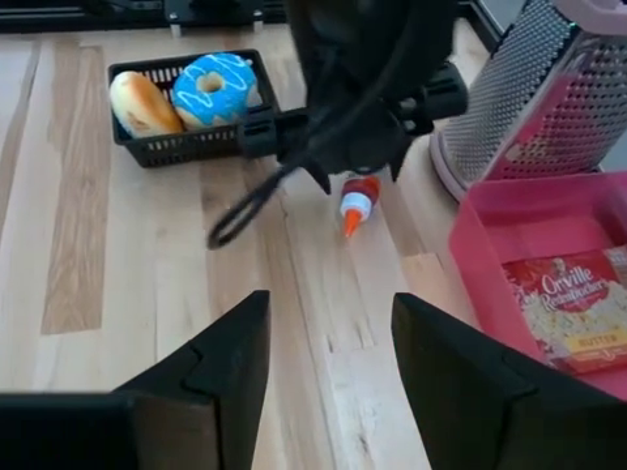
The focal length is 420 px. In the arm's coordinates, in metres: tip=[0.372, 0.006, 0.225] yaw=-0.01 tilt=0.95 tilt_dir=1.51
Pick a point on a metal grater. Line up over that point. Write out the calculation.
Metal grater: at (566, 90)
Going straight down, the gripper lands at: (283, 445)
Gap right in the picture ≈ 0.197 m
Gap up in the picture ≈ 0.220 m
Picture right, in the arm's axes = (cos(yaw), sin(yaw)) = (cos(-0.01), sin(-0.01)) = (1.000, -0.010)
Picture up, in the arm's axes = (-sin(yaw), cos(yaw)) = (0.010, 1.000)
Move = gap right * picture right + gap up * picture up = 0.197 * (1.000, -0.010) + 0.220 * (0.010, 1.000) = (0.199, 0.218) m
Goal = tip + move = (0.372, 0.006) + (0.199, 0.218) = (0.571, 0.224) m
Length of the move = sqrt(0.199^2 + 0.218^2) = 0.295 m
Already lined up (within 0.02 m)? 0.295 >= 0.02, so no
